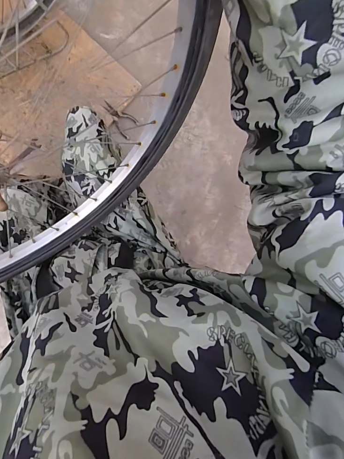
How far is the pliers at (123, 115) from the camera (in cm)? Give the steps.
Opposite edges: (104, 105), (137, 124)
Real size across the view ≈ 14.4 cm
Size in pixels = √((137 - 104)² + (124 - 105)²) = 38 px
Focal length ≈ 270 px
Distance from the camera = focal length × real size / size in pixels = 270 × 14.4 / 38 = 102.3 cm
